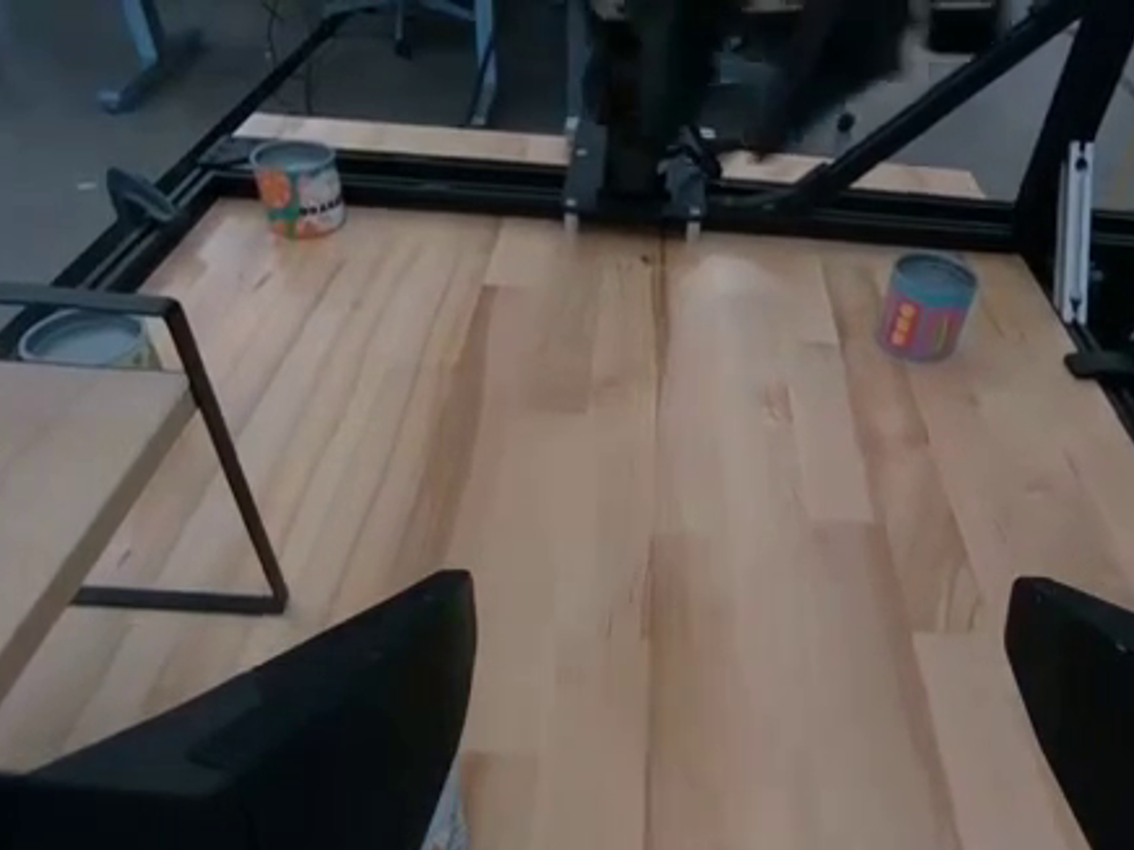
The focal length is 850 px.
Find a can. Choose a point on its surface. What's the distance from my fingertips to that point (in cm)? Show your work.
Where the fingertips would meet: pixel (762, 623), depth: about 11.0 cm
Can: pixel (295, 167), depth: about 66.6 cm
Ahead = object depth - fingertip depth = 66.6 - 11.0 = 55.6 cm
Right of the fingertips: about -32.0 cm
Down from the fingertips: about -26.5 cm
Total distance = sqrt(ahead^2 + right^2 + down^2) = sqrt(55.6^2 + (-32.0)^2 + (-26.5)^2) = 69.4 cm
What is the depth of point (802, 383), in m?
0.603
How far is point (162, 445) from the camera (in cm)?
30.4
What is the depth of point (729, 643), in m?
0.433
